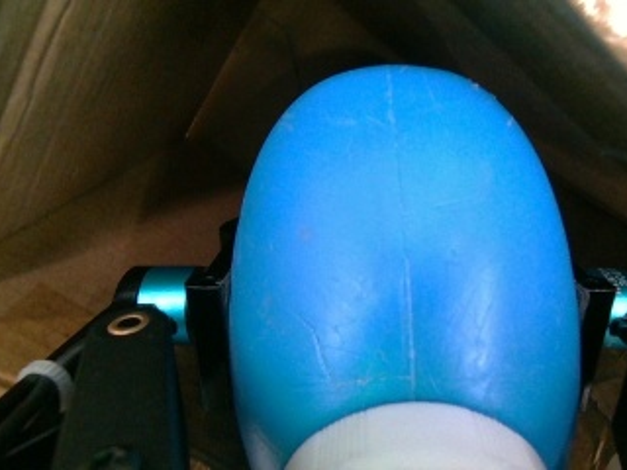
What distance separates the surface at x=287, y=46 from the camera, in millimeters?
196 mm
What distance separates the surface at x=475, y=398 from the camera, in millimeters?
62 mm
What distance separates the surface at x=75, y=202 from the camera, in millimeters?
117 mm
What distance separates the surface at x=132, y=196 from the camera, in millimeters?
137 mm
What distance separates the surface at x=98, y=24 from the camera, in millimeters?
76 mm
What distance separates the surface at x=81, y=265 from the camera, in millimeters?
101 mm
